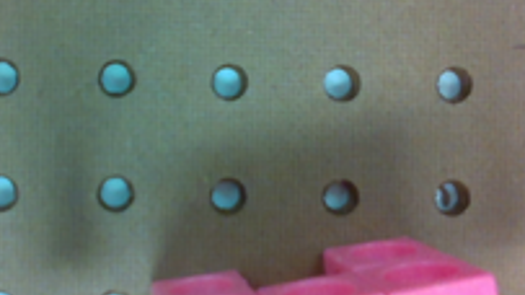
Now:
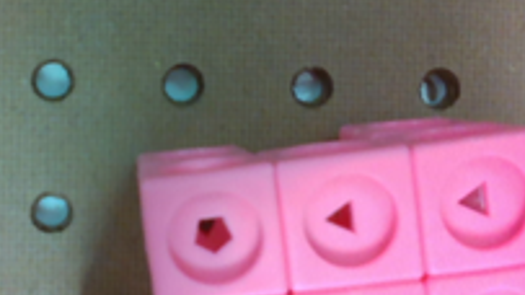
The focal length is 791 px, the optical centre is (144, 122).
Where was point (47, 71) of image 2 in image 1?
[110, 184]
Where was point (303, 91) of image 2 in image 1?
[333, 200]
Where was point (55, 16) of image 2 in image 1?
[118, 139]
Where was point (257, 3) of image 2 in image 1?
[291, 125]
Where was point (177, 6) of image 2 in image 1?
[222, 128]
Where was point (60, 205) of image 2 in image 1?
out of view
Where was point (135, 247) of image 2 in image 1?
out of view
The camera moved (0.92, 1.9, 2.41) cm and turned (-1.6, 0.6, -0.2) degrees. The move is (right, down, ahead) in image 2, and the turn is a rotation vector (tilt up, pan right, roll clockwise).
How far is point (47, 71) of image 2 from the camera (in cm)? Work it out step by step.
In image 1: (110, 184)
Lens distortion: small
With the camera's turn undone = (110, 184) rotated by (1.6, -0.6, 0.2) degrees = (102, 162)
Disparity in y = 162 - 71 = 91 px
Pixels from centre = 162 - 122 = 40 px
Depth = (focal length * move down - pixels from centre * move ahead) / disparity = (791 * 1.9 - 40 * 2.41) / 91 = (1502.9 - 96.4) / 91 = 1406.5 / 91 = 15.5 cm
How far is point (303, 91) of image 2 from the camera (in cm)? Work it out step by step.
In image 1: (333, 200)
Lens distortion: small
With the camera's turn undone = (333, 200) rotated by (1.6, -0.6, 0.2) degrees = (324, 178)
Disparity in y = 178 - 91 = 87 px
Pixels from centre = 178 - 122 = 56 px
Depth = (focal length * move down - pixels from centre * move ahead) / disparity = (791 * 1.9 - 56 * 2.41) / 87 = (1502.9 - 134.96) / 87 = 1367.94 / 87 = 15.7 cm
